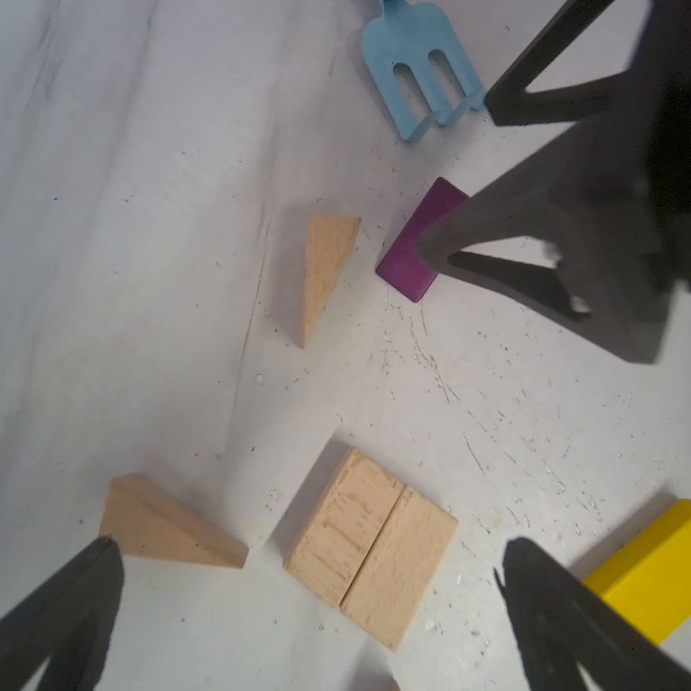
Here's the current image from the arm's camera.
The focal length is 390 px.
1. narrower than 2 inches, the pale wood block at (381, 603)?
yes
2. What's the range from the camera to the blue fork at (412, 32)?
I'd estimate 9.7 inches.
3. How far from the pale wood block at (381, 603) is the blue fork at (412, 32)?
11.9 inches
